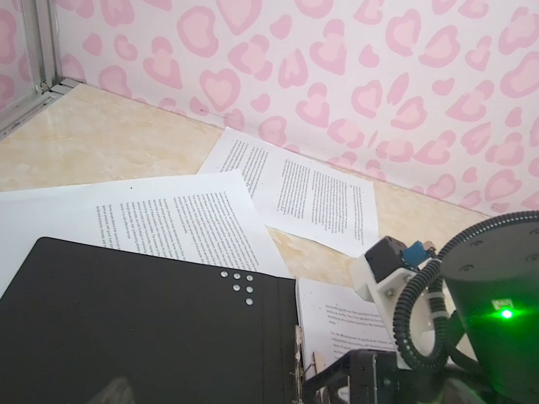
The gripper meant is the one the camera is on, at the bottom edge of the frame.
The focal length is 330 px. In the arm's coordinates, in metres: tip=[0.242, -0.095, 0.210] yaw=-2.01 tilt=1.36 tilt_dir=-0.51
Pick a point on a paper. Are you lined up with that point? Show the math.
Paper: pixel (312, 202)
Where the gripper would land, going straight down: below the image
Offset right in the image ≈ 0.123 m
Offset up in the image ≈ 0.376 m
Image right, in the arm's axes = (cos(yaw), sin(yaw)) = (cos(-2.01), sin(-2.01)) = (-0.425, -0.905)
Image up, in the arm's axes = (-sin(yaw), cos(yaw)) = (0.905, -0.425)
Move = offset right × image right + offset up × image up = 0.123 × (-0.425, -0.905) + 0.376 × (0.905, -0.425) = (0.288, -0.271) m
New position = tip + move = (0.242, -0.095) + (0.288, -0.271) = (0.530, -0.366) m
Distance to move = √(0.288² + (-0.271)²) = 0.395 m
Lined up (within 0.02 m)? 0.395 ≥ 0.02, so no
